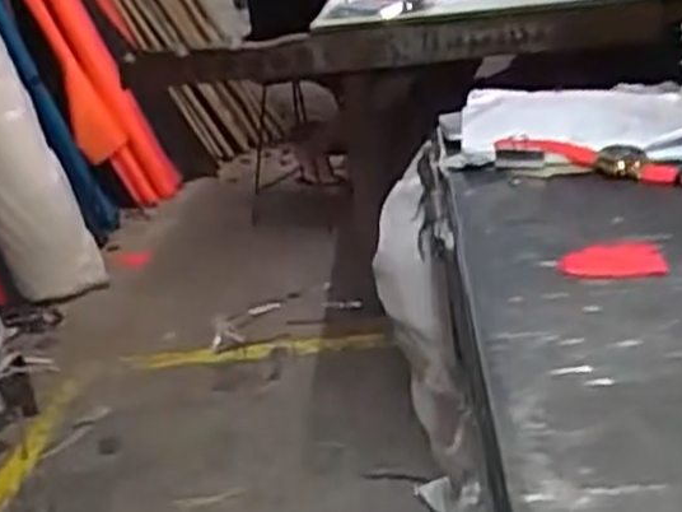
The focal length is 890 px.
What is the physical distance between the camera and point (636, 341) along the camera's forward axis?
584 mm

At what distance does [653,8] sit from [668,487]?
2.251m

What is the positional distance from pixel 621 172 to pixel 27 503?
1.595 meters

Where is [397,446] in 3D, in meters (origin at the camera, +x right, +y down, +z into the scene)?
(0.124, 0.417, 1.944)

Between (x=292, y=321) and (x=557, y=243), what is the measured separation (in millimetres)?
1940

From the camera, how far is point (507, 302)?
641 mm

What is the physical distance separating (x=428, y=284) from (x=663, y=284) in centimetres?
60.5

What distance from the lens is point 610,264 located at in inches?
26.84

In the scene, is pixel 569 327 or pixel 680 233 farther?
pixel 680 233

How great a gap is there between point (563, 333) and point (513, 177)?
0.334 m

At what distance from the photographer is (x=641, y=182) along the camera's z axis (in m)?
0.846

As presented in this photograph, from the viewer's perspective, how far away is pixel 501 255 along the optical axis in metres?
0.733

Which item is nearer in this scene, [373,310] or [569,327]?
[569,327]

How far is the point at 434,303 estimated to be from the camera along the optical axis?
48.98 inches

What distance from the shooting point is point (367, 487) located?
188.0 centimetres

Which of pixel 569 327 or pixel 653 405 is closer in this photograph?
pixel 653 405

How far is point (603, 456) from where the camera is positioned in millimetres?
473

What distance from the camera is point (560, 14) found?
228.2 centimetres

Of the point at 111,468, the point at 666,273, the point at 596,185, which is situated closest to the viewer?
the point at 666,273

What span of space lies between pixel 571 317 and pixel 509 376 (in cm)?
8.4

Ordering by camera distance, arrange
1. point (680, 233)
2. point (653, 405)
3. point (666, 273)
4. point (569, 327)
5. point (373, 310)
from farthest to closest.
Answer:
1. point (373, 310)
2. point (680, 233)
3. point (666, 273)
4. point (569, 327)
5. point (653, 405)

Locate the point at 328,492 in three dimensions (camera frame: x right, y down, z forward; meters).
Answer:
(-0.025, 0.497, 1.873)

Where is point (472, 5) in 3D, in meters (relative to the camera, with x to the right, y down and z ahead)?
(0.381, -0.724, 2.563)
